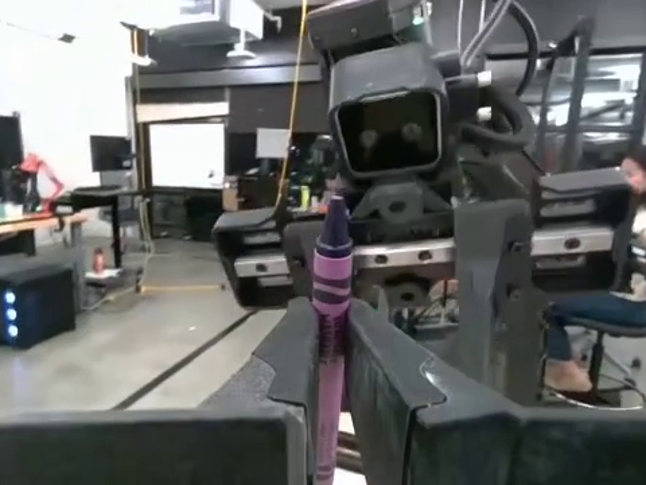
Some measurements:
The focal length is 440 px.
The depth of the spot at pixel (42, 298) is 276 cm.
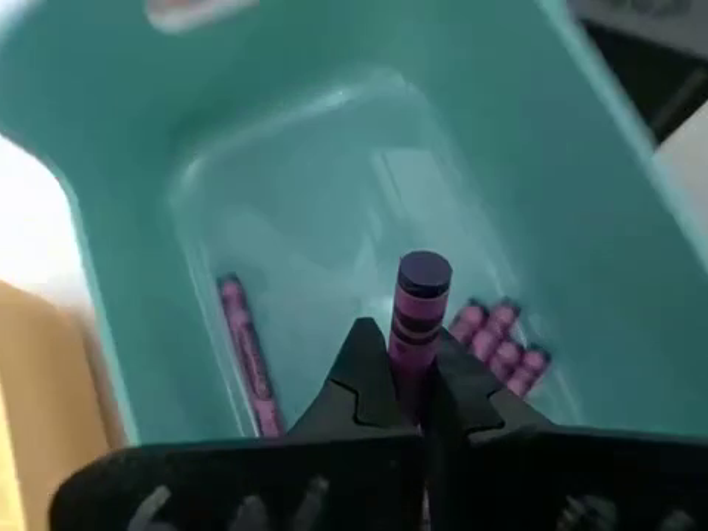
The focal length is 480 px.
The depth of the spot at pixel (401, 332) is 8 cm.
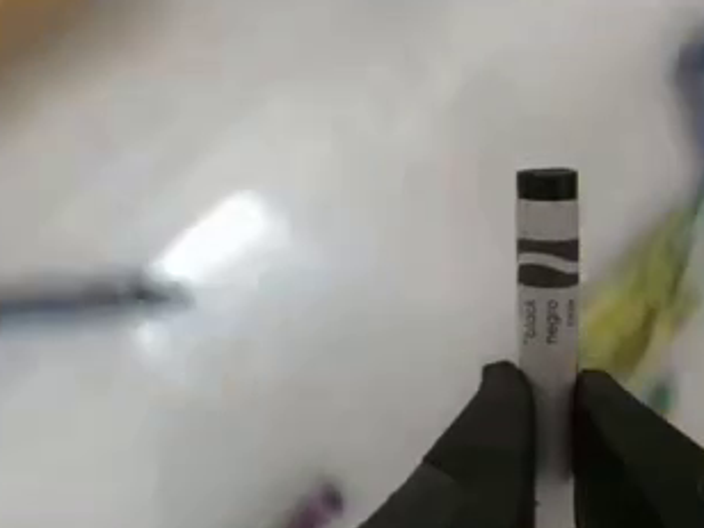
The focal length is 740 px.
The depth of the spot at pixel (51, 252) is 19 cm.
